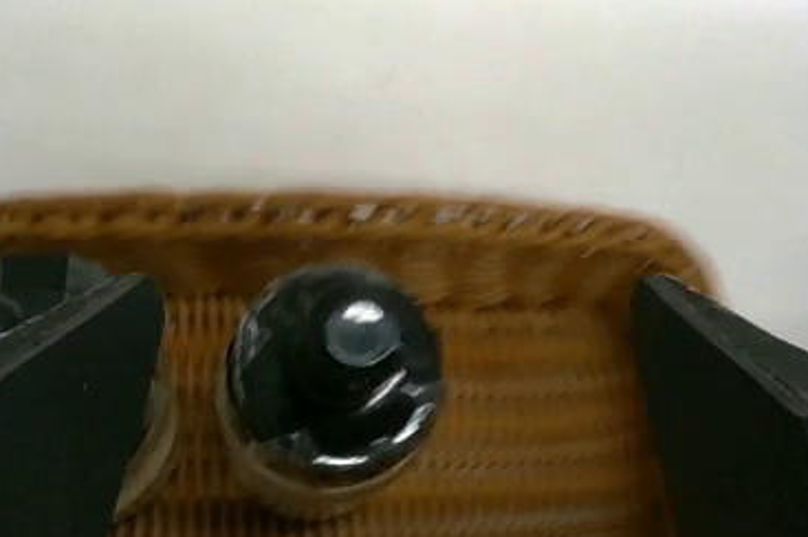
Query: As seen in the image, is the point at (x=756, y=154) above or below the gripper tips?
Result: Above.
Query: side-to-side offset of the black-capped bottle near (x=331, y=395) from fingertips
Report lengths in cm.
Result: Left 1.7 cm.
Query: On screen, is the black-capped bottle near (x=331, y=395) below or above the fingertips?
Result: Below.
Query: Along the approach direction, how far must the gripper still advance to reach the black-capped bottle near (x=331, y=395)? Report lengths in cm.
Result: About 1.5 cm.
